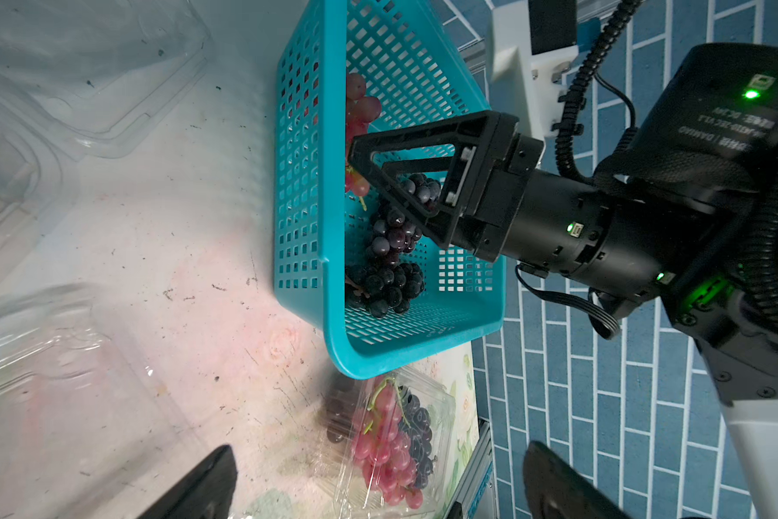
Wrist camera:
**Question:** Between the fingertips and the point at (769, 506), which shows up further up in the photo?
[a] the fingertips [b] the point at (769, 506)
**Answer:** a

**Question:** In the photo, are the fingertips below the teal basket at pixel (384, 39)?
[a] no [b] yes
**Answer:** b

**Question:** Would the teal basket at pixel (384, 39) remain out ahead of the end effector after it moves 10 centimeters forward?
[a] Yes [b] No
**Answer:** a

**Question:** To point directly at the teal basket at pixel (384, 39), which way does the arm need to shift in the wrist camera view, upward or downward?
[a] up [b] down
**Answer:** a

